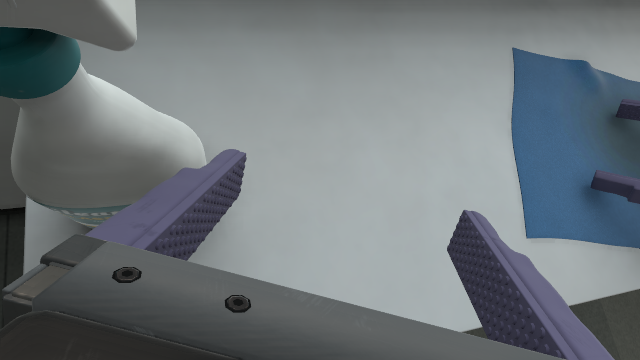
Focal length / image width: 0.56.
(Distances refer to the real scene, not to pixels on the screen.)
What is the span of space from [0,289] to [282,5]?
114.5cm

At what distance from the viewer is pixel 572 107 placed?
47.2cm

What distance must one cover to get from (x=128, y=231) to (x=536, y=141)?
0.468 metres

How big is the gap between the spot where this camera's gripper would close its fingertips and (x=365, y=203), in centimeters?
18.6

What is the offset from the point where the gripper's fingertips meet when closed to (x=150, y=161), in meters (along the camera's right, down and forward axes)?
(-0.105, -0.021, 0.012)

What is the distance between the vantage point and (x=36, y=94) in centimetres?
12.3

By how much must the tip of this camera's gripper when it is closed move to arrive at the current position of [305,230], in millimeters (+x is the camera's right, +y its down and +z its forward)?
(-28, 36, 161)

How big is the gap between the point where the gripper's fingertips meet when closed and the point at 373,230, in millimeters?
185

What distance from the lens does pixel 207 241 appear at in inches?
12.70

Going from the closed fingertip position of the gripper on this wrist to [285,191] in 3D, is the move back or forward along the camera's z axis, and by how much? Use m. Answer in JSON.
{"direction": "forward", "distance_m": 0.167}

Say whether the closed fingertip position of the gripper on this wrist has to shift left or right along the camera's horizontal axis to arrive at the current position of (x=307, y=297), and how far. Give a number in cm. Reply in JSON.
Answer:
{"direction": "left", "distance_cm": 1.7}

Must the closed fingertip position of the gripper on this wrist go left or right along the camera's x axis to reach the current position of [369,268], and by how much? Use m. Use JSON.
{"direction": "right", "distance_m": 0.033}

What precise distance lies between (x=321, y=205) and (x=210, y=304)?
292 millimetres

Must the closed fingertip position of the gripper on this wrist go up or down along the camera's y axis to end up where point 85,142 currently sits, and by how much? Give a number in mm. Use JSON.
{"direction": "up", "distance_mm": 28}

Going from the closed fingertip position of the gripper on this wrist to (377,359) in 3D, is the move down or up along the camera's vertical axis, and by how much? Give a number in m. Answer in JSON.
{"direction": "down", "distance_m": 0.019}

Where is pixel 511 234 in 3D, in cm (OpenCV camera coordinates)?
(20.7, 5.9, 39.7)

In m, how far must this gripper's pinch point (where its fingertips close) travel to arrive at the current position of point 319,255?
0.169

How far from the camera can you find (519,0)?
50.8cm

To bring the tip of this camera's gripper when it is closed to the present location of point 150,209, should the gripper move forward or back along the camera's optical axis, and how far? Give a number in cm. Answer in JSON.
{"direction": "back", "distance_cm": 7.6}

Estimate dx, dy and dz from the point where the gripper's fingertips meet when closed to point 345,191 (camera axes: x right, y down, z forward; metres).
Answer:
(0.011, 0.000, 0.182)
